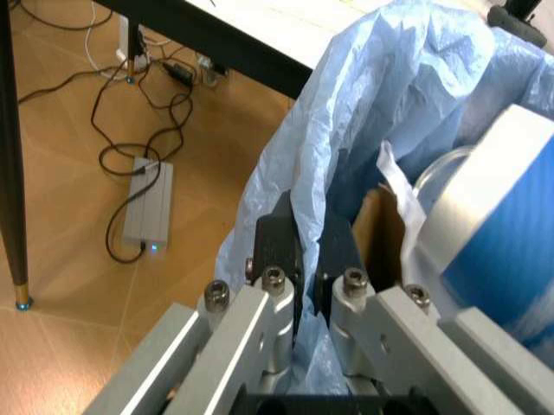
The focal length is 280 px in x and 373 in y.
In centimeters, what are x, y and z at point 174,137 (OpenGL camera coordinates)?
(-41.5, 22.5, -114.7)

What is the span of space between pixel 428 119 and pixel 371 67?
0.148 feet

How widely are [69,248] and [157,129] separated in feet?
1.56

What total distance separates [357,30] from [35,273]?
0.96 metres

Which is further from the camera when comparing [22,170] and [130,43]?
[130,43]

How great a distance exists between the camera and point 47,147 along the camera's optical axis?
923 millimetres

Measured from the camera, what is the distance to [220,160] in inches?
46.96

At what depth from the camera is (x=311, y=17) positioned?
1.022 feet

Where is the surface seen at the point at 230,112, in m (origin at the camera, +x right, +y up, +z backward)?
(-0.216, 0.355, -1.350)

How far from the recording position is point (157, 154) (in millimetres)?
1081

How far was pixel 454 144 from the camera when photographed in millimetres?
175

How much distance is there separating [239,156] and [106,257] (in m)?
0.60

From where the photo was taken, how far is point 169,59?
133.2 centimetres

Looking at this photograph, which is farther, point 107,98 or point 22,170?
point 107,98

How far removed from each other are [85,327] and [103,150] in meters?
0.48

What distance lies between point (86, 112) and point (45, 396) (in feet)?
2.39

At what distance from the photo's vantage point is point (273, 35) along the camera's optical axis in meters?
0.28

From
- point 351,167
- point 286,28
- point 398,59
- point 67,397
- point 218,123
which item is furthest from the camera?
point 218,123

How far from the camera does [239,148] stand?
4.161 feet

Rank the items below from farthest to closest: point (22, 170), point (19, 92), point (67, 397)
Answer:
point (19, 92), point (67, 397), point (22, 170)

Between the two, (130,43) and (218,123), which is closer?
(130,43)

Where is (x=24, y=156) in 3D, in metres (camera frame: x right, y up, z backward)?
(-0.795, 0.132, -0.882)

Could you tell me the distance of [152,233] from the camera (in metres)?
0.90
